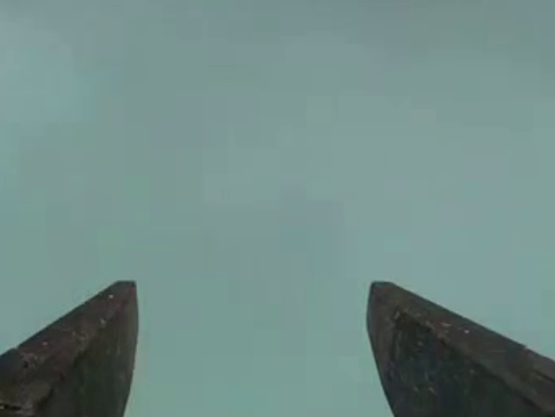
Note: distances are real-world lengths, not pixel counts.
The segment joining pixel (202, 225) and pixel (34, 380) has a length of 0.21 metres.
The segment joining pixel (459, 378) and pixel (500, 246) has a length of 0.23 metres.
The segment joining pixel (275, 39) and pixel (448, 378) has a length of 0.23 metres.
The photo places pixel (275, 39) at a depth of 0.28 metres.
